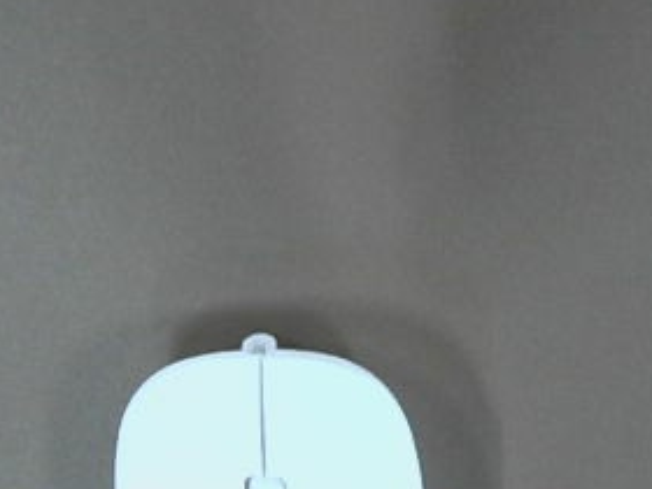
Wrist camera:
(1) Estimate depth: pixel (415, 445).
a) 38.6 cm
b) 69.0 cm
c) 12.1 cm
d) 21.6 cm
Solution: d
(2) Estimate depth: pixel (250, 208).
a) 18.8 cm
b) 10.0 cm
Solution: a
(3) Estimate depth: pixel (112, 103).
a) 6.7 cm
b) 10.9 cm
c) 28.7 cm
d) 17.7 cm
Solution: d
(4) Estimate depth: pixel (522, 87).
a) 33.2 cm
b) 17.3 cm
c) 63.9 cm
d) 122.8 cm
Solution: b
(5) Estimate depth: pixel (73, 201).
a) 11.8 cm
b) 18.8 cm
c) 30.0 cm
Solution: b
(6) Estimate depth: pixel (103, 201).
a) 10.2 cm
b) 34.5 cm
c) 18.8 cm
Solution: c
